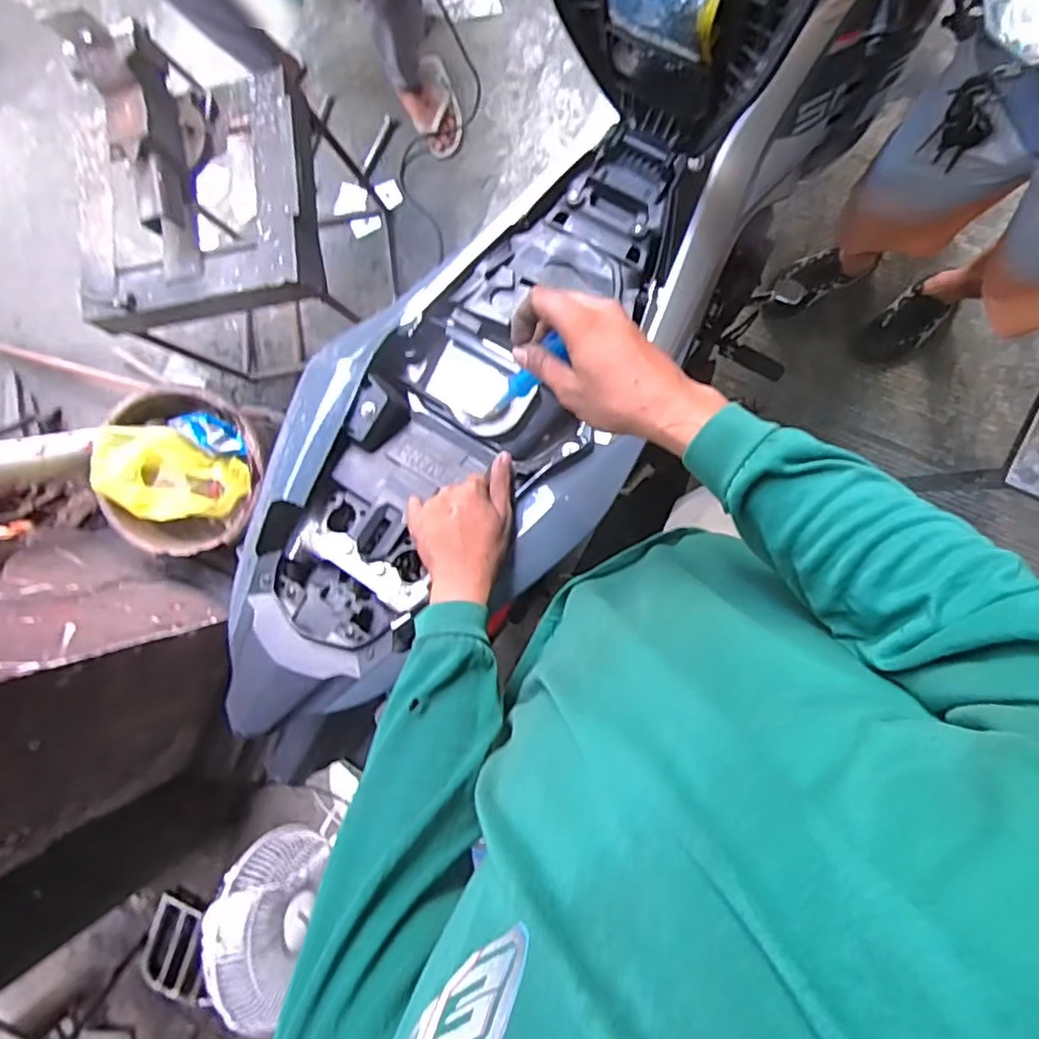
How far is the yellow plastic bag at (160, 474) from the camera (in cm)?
131.8
